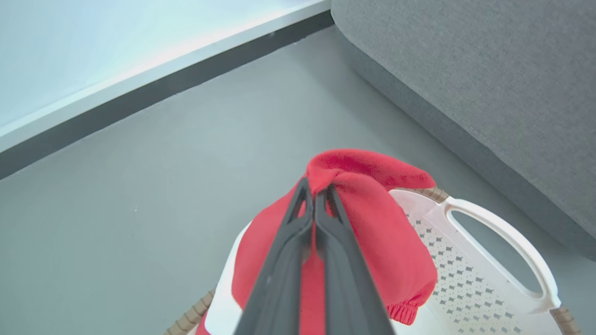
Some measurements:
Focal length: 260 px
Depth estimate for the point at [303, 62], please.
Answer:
503 mm or so.
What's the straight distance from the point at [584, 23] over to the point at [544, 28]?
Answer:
It's about 26 mm.
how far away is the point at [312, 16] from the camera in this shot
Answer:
Looks like 502 mm.
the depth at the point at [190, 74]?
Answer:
438 mm, roughly.
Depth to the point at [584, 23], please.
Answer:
180 mm from the camera.
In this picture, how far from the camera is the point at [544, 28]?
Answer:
201 mm.
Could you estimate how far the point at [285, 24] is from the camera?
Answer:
475 mm.
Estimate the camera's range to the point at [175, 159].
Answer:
The depth is 386 mm.
